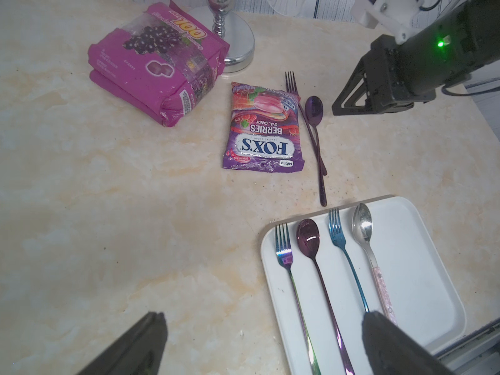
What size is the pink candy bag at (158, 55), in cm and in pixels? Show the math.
True size ≈ 16.0 cm
Opposite edges: (125, 100), (189, 16)
Apparent size = √((189 - 125)² + (100 - 16)²) = 106 px
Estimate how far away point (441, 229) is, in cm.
39.2
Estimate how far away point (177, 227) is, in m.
0.28
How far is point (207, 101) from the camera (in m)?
0.36
